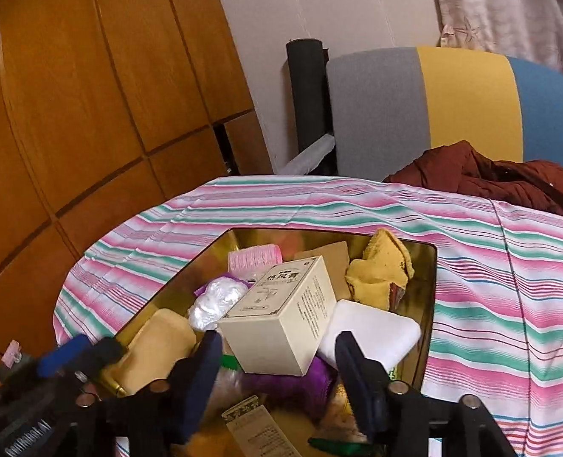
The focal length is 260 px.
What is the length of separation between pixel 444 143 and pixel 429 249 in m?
0.77

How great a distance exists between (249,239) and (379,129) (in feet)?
2.51

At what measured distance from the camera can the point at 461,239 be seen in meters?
0.28

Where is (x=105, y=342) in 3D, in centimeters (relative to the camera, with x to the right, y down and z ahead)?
(-11.5, 6.9, 12.9)

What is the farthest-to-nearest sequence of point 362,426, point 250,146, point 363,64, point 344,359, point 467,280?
point 250,146 → point 363,64 → point 467,280 → point 344,359 → point 362,426

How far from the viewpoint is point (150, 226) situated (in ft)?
2.04

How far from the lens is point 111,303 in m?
0.37

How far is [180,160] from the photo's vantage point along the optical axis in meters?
0.95

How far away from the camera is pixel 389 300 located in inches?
8.45

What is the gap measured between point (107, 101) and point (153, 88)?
0.672 ft

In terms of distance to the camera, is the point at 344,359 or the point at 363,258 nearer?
the point at 344,359

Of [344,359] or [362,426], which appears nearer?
[362,426]

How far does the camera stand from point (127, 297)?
1.218ft

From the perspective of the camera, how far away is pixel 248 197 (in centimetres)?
58.3

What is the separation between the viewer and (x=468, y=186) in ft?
1.48

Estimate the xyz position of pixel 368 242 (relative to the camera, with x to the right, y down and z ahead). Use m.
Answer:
(0.084, 0.012, 0.242)

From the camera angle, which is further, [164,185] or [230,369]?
[164,185]

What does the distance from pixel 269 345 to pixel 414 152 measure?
0.91m

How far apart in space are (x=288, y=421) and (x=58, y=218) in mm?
759

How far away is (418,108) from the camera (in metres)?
0.77

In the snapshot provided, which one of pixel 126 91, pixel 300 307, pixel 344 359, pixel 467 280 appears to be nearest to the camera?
pixel 344 359

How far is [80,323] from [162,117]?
2.557 ft

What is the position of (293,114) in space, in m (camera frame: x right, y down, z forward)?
(0.063, -0.616, 1.311)
